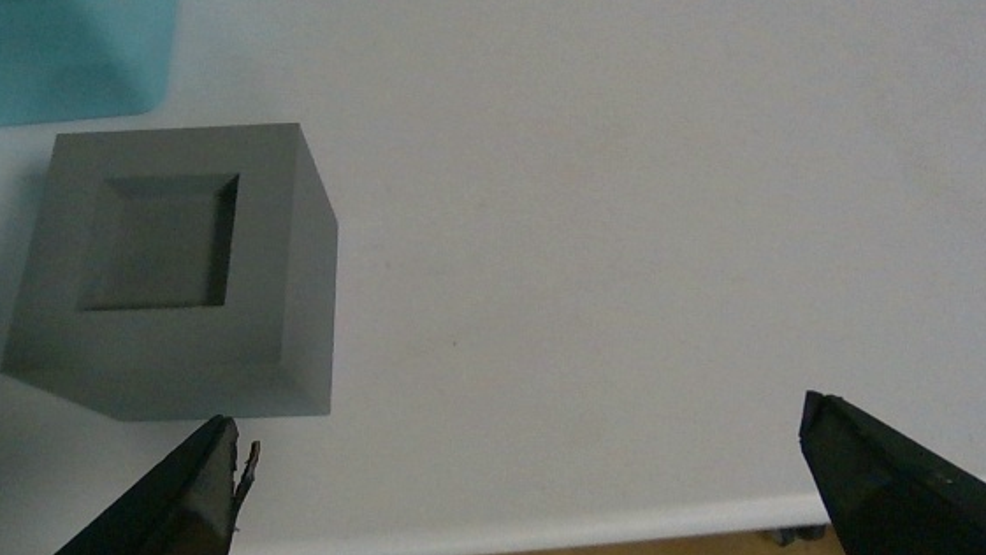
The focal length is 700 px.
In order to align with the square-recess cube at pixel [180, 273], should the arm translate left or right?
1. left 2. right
1
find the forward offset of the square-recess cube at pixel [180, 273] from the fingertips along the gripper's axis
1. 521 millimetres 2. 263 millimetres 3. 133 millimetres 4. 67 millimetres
3
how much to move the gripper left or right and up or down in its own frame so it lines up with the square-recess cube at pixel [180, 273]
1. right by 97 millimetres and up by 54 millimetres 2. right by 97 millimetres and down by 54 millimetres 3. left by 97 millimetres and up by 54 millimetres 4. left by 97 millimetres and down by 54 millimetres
4
